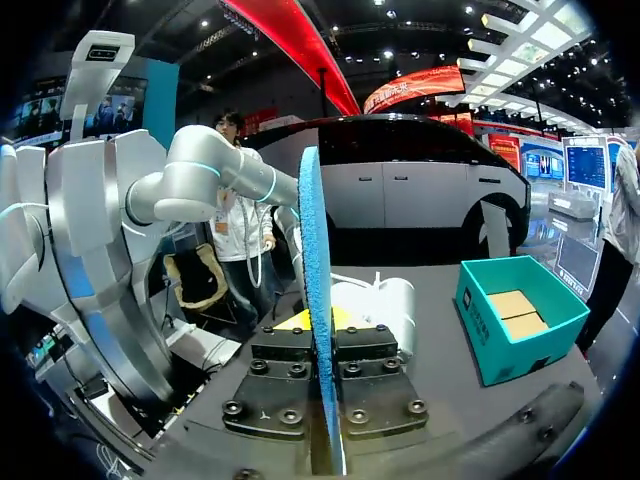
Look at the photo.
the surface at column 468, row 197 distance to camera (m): 2.13
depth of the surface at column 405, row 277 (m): 0.81
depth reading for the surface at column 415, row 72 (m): 4.31
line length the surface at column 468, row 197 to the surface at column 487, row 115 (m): 4.69
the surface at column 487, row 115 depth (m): 4.14
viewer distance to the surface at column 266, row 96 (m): 5.00
